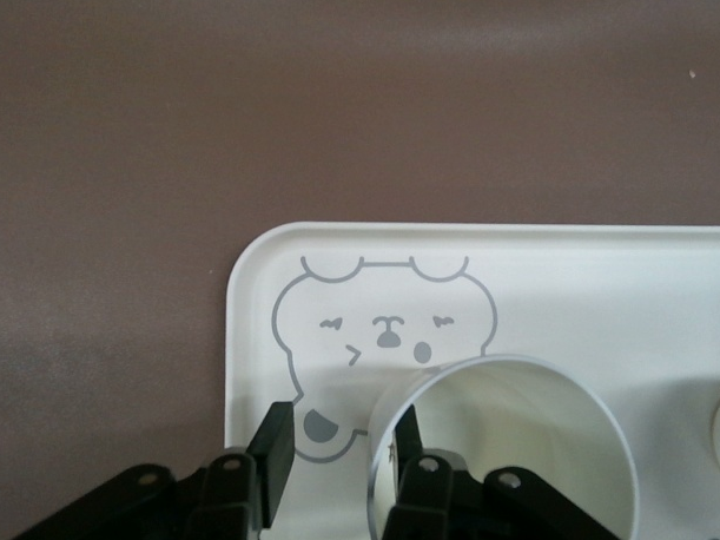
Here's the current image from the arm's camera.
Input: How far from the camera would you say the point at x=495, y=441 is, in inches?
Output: From where the picture was taken, the point at x=495, y=441 is about 7.9 in away.
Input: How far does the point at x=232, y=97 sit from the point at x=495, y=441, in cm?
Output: In the real scene, the point at x=495, y=441 and the point at x=232, y=97 are separated by 19.9 cm, point to point.
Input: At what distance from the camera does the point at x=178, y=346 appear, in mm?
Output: Measured from the camera, the point at x=178, y=346 is 201 mm away.
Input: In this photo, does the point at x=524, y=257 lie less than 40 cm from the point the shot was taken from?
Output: Yes
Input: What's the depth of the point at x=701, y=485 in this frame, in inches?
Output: The point at x=701, y=485 has a depth from the camera of 8.3 in.
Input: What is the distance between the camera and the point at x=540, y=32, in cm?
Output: The point at x=540, y=32 has a depth from the camera of 23.8 cm.
